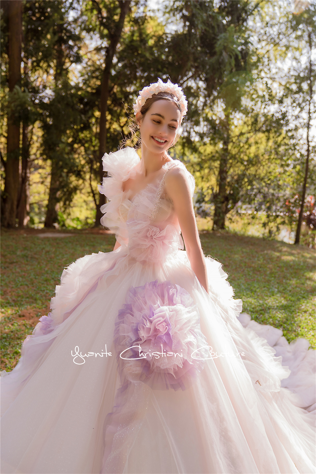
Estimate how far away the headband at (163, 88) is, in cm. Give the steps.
Edges: (133, 104), (187, 104)
Real span: about 20.0 cm
Apparent span = 187 - 133 = 54 px
Focal length: about 370 px
Depth = focal length * real span / apparent span = 370 * 20.0 / 54 = 137.0 cm
